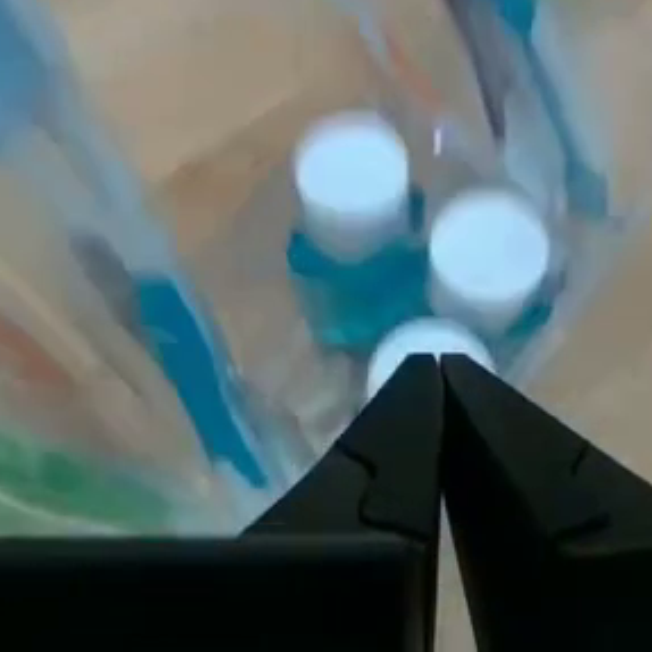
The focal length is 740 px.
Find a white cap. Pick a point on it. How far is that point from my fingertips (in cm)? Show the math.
Where the fingertips would meet: at (433, 380), depth ≈ 11.0 cm
White cap: at (487, 235), depth ≈ 13.4 cm
Forward = object depth - fingertip depth = 13.4 - 11.0 = 2.4 cm
Right of the fingertips ≈ 1.2 cm
Down from the fingertips ≈ -2.2 cm
Distance = sqrt(forward^2 + right^2 + down^2) = sqrt(2.4^2 + 1.2^2 + (-2.2)^2) = 3.5 cm
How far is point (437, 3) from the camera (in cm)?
27.1
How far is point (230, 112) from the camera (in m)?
0.255
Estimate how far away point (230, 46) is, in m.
0.265
